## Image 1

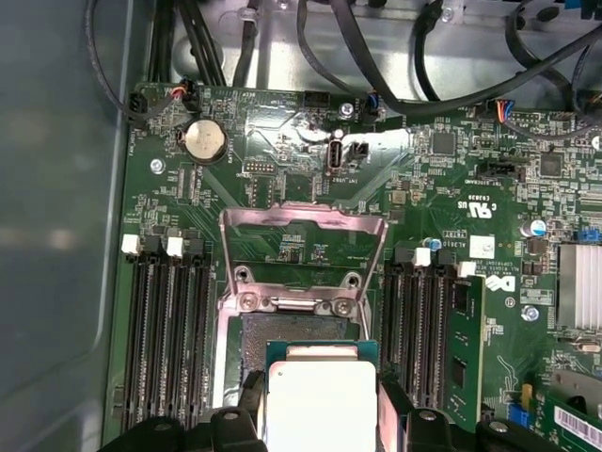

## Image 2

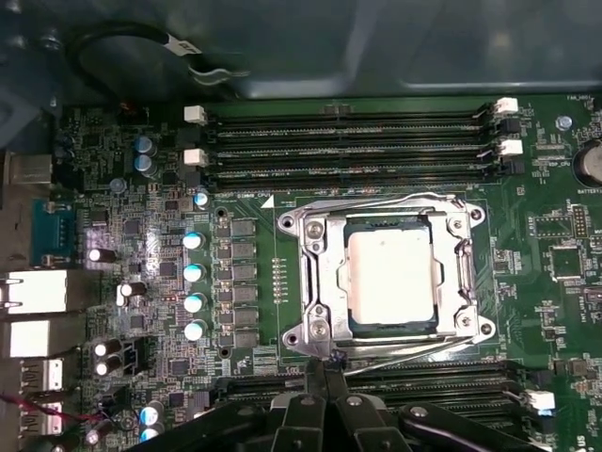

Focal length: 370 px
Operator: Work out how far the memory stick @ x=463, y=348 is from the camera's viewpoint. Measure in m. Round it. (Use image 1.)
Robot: 0.17 metres
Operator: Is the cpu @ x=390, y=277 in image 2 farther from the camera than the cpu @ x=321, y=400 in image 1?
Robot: Yes
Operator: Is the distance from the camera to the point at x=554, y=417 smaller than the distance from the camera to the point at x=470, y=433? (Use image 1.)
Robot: No
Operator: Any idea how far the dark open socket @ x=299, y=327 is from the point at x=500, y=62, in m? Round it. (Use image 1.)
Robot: 0.19 metres
